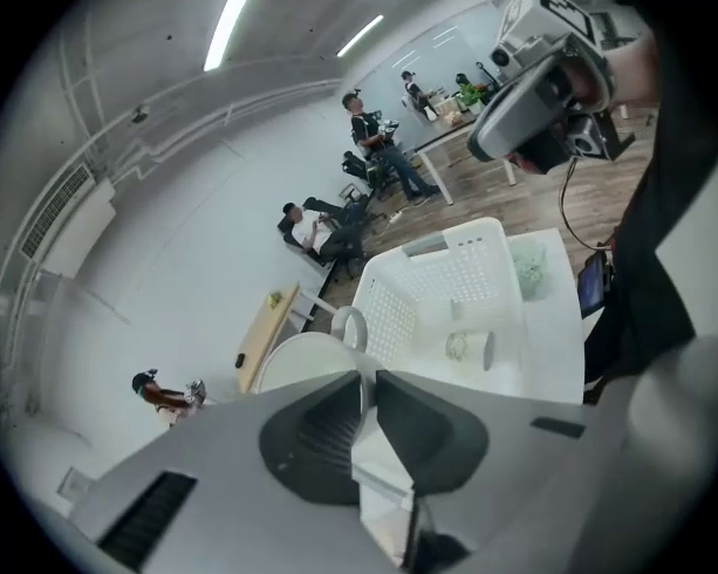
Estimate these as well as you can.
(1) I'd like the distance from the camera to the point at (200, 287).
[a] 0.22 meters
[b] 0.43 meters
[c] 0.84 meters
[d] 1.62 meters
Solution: d
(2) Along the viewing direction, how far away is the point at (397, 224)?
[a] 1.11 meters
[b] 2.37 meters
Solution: b
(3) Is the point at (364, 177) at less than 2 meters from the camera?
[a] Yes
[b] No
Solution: b
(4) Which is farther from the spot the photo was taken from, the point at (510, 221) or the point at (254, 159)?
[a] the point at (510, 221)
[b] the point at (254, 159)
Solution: b
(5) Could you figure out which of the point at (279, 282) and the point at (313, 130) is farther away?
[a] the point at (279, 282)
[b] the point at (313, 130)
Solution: b
